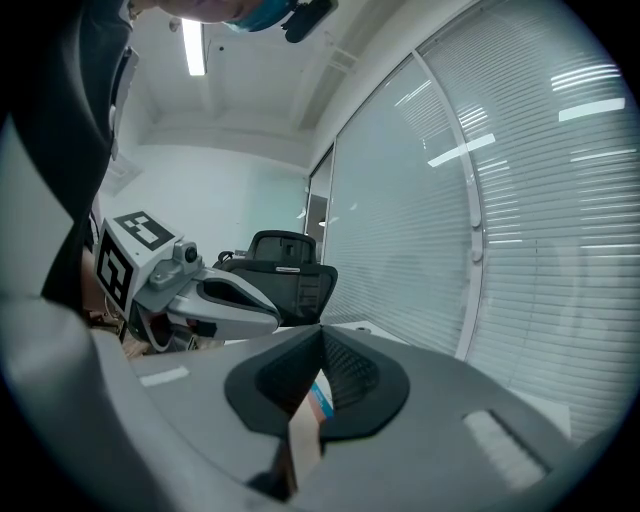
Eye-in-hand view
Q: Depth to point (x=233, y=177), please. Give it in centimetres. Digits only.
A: 182.8
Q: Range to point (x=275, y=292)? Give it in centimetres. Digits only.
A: 63.1
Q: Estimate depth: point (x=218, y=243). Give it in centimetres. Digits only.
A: 174.1
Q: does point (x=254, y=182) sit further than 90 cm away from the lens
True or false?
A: true
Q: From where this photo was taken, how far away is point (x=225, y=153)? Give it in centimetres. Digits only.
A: 178.0
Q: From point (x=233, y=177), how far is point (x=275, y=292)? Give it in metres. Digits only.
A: 2.022
